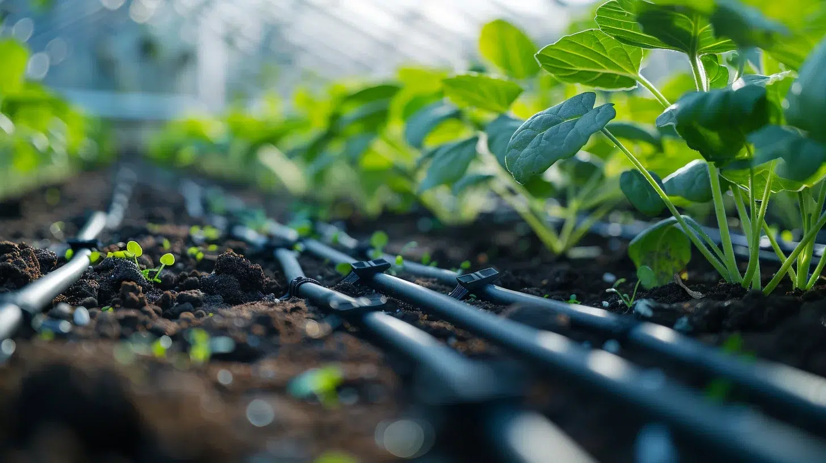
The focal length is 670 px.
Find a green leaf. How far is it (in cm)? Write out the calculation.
Position in the image: (719, 119)
Opposite edges: (657, 126), (768, 108)
Apparent size = √((768 − 657)² + (126 − 108)²) = 112 px
Physical size ≈ 7.4 cm
Distance from the camera = focal length × physical size / apparent size = 670 × 7.4 / 112 = 44.3 cm
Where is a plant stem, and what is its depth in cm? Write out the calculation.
Position in the image: (670, 208)
Opposite edges: (606, 129), (728, 280)
Apparent size = √((728 − 606)² + (280 − 129)²) = 194 px
Physical size ≈ 15.5 cm
Distance from the camera = focal length × physical size / apparent size = 670 × 15.5 / 194 = 53.5 cm
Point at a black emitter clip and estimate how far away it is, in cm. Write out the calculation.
Position in the image: (366, 269)
Opposite edges: (341, 280), (389, 262)
Apparent size = √((389 − 341)² + (280 − 262)²) = 51 px
Physical size ≈ 4.6 cm
Distance from the camera = focal length × physical size / apparent size = 670 × 4.6 / 51 = 60.4 cm
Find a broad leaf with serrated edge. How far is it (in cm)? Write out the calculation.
Position in the image: (555, 135)
Opposite edges: (507, 167), (610, 104)
Apparent size = √((610 − 507)² + (167 − 104)²) = 121 px
Physical size ≈ 9.1 cm
Distance from the camera = focal length × physical size / apparent size = 670 × 9.1 / 121 = 50.4 cm
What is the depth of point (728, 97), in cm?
43.1
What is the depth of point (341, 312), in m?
0.478
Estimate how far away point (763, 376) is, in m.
0.357
